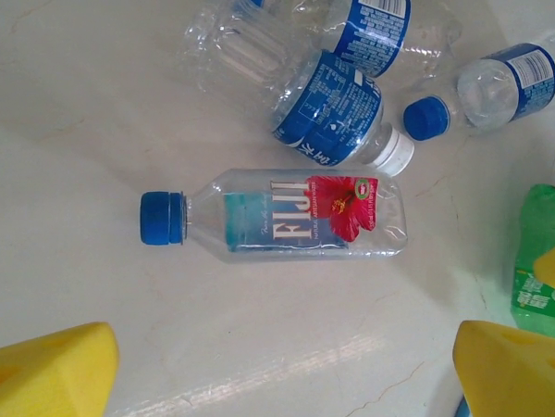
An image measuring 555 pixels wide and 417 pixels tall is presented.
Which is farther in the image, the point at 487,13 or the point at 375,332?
the point at 487,13

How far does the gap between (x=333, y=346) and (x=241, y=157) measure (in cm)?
15.1

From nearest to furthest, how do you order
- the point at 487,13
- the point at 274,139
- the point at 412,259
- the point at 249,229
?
the point at 249,229
the point at 274,139
the point at 412,259
the point at 487,13

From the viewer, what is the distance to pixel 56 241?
8.55 inches

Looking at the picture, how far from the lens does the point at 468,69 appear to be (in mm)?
277

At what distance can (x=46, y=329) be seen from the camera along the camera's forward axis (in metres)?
0.212

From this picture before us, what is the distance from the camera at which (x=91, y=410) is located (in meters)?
0.084

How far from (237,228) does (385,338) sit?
158 mm

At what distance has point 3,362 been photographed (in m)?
0.072

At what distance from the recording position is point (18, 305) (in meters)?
0.209

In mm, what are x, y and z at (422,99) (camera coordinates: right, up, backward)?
(108, 81, -270)

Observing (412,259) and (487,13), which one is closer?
(412,259)

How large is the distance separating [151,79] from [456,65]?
0.846ft

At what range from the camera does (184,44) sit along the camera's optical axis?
8.13 inches

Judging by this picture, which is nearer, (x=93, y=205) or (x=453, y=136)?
(x=93, y=205)

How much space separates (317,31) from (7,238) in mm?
227

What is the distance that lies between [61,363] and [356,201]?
18.1 cm

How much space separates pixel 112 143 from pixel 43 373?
0.616ft

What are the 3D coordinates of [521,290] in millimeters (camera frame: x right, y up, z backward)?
(204, -68, -301)

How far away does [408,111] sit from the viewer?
0.912 ft

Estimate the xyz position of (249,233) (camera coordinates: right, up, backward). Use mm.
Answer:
(-15, -13, -199)

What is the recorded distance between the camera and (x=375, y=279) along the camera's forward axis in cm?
27.9

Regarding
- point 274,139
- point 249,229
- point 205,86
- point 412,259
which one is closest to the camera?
point 249,229
